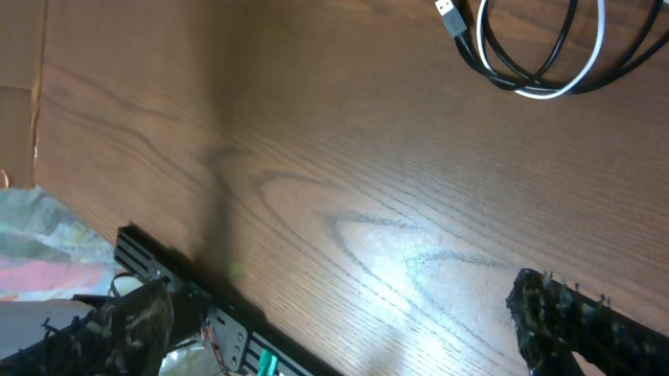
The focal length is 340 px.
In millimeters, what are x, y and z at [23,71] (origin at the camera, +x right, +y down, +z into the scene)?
(-602, -224, 657)

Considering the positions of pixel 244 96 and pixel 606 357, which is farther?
pixel 244 96

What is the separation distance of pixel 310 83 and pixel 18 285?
901 mm

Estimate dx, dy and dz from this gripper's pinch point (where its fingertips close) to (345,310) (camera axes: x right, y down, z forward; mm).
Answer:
(16, 104, 281)

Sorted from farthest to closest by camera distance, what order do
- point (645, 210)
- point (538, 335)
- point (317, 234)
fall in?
point (317, 234) > point (645, 210) > point (538, 335)

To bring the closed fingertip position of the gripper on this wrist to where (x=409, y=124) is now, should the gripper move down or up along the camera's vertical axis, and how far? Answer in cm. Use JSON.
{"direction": "up", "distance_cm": 9.3}

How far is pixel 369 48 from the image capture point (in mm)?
337

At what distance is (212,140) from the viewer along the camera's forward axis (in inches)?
17.83

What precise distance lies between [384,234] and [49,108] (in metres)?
0.72

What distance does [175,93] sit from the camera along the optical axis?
1.582ft

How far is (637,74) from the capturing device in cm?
24.2

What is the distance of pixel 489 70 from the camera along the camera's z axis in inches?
11.20

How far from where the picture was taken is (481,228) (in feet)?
0.99

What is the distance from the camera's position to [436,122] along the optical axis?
1.025 ft

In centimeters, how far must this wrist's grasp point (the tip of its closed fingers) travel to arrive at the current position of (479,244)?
24.8

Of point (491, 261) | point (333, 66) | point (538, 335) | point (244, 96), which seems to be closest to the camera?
point (538, 335)

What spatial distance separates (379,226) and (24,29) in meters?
0.77

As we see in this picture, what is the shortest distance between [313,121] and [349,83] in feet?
0.19

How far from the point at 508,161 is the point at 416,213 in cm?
9.3

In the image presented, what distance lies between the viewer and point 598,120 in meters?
0.26

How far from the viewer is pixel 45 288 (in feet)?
2.79

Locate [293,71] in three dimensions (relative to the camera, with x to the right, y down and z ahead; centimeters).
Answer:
(-4.3, -12.9, 38.3)

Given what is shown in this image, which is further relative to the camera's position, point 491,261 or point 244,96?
point 244,96

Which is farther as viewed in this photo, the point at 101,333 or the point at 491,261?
the point at 491,261

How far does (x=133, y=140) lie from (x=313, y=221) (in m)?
0.35

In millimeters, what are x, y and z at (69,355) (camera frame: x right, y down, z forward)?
(-47, 31, 61)

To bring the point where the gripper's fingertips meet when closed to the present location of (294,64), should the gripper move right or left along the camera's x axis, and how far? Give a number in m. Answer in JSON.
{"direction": "left", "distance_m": 0.042}
